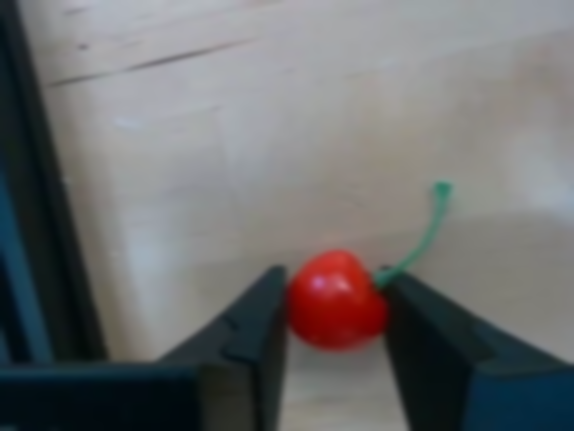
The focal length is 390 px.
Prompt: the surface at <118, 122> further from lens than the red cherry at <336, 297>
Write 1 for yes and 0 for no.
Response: 1

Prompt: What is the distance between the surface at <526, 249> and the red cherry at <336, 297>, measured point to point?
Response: Approximately 5.7 cm

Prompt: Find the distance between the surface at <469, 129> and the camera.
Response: Approximately 10.3 cm

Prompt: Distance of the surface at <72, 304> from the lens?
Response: Approximately 12.1 cm

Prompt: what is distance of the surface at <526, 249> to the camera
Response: Approximately 10.4 cm

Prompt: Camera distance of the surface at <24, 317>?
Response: Approximately 11.5 cm

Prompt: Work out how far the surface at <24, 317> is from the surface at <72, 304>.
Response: Approximately 1.2 cm

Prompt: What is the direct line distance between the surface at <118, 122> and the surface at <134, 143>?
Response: Approximately 0.8 cm

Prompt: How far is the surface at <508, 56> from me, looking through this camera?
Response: Approximately 9.9 cm

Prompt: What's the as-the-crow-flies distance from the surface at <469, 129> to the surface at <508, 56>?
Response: Approximately 2.1 cm

